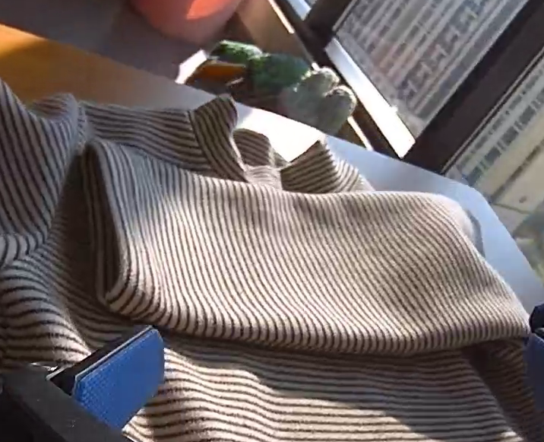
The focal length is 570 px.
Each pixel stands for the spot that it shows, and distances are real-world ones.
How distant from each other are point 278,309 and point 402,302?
2.86 inches

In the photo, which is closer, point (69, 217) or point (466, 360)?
point (69, 217)

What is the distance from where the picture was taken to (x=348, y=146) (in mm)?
459

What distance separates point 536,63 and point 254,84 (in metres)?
0.761

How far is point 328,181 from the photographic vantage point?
13.46 inches

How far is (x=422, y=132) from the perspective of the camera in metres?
1.303

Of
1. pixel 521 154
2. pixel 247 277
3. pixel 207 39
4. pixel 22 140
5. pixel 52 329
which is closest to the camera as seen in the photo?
pixel 52 329

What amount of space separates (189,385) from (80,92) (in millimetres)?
196

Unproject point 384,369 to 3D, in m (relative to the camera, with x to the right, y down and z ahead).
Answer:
(0.055, 0.074, 0.275)

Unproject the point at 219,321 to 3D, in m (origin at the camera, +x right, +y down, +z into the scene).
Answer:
(-0.021, 0.040, 0.225)

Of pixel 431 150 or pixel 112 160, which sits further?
pixel 431 150

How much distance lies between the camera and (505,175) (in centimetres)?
118.8

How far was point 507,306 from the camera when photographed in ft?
0.970

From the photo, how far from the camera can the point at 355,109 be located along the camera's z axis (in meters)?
1.492

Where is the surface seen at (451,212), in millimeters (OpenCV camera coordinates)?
(107, -5, 331)

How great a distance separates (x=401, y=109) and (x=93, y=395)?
1.464 m

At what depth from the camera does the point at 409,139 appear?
4.588 feet

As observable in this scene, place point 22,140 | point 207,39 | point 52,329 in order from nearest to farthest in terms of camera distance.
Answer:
point 52,329, point 22,140, point 207,39

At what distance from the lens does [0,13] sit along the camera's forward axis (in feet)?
4.384

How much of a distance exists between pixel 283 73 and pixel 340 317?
53.48 inches

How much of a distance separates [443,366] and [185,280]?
0.499 ft

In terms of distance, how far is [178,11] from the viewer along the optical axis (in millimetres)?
1688

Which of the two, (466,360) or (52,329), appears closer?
(52,329)
